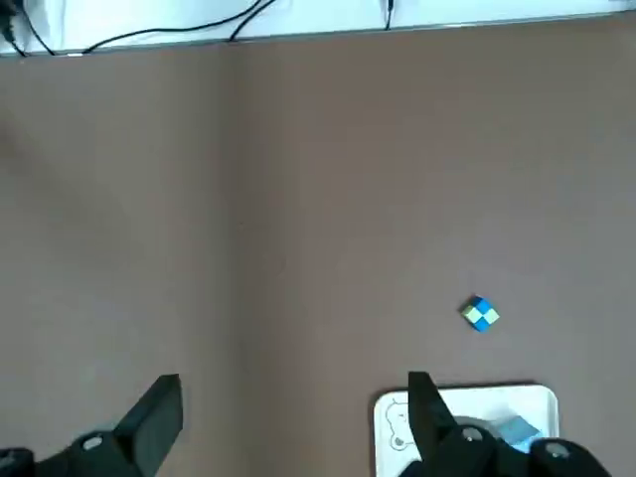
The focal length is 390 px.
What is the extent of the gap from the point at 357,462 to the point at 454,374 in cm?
22.0

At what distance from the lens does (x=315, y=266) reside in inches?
25.08

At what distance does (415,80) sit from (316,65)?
0.550 feet

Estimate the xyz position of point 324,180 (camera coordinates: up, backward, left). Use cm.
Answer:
(9.9, -63.7, -0.8)

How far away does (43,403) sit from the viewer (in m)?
0.627

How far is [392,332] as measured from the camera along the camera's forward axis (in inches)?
25.20

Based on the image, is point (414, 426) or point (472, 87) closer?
point (414, 426)

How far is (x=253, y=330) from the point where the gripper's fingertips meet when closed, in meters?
0.499

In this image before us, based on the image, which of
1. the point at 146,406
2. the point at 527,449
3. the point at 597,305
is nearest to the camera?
the point at 146,406

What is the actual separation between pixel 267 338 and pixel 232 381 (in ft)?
0.303

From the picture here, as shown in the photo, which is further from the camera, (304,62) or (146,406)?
(304,62)

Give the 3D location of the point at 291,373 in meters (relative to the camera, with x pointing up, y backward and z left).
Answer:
(-0.220, -0.637, 0.046)

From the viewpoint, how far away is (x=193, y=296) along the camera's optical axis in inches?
24.93

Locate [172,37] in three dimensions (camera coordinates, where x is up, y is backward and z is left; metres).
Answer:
(0.338, -0.635, 0.244)

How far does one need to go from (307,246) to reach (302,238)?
15 mm

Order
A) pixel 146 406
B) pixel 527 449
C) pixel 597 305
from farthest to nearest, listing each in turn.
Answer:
pixel 597 305
pixel 527 449
pixel 146 406

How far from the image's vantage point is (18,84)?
628 millimetres

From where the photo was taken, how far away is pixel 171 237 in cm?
63.2

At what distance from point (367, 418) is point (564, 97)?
63.4 centimetres

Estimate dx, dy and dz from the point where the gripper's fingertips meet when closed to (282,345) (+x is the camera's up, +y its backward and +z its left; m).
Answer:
(-0.119, -0.481, 0.052)

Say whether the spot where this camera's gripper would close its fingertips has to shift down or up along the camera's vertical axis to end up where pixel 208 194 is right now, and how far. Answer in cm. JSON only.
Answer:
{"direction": "up", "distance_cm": 13.0}

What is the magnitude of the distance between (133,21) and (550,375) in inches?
36.03

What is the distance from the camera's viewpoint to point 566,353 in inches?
25.40

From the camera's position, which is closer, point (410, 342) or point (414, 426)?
point (414, 426)

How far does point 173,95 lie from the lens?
0.633 metres

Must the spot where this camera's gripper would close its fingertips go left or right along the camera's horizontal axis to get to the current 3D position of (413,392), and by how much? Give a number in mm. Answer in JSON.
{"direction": "right", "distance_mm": 40}

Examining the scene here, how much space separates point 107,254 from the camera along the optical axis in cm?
63.0
